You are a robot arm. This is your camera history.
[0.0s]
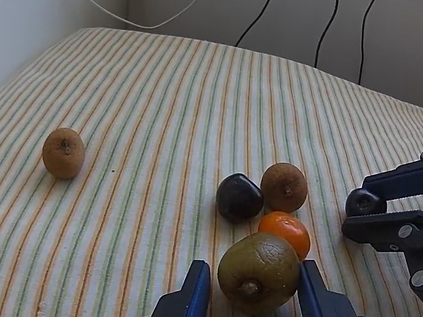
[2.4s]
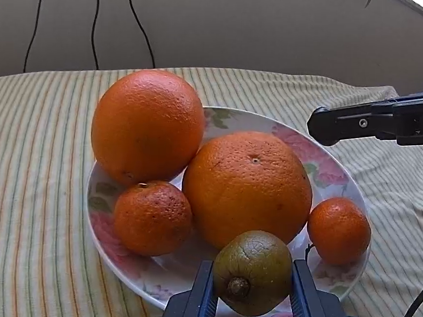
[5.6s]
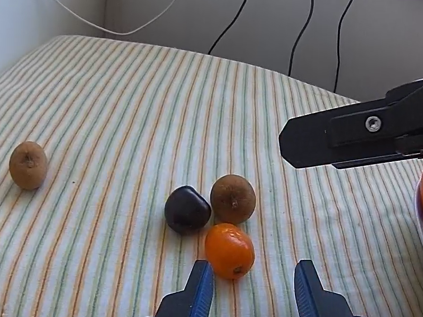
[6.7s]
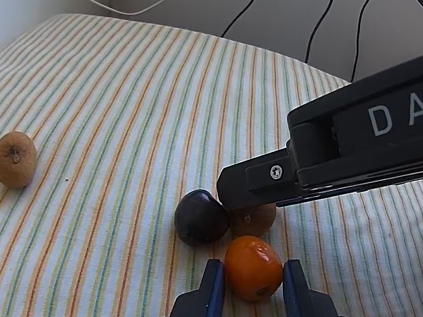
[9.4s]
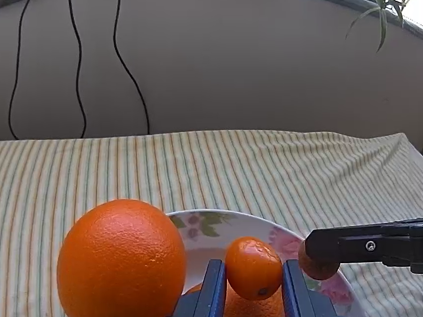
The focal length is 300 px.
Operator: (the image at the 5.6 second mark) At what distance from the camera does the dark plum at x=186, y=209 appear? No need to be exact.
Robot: 15 cm
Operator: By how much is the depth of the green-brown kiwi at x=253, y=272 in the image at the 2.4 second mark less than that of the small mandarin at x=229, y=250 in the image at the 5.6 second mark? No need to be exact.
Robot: 3 cm
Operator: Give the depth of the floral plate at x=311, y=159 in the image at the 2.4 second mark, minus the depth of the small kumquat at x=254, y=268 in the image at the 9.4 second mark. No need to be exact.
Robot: 12 cm
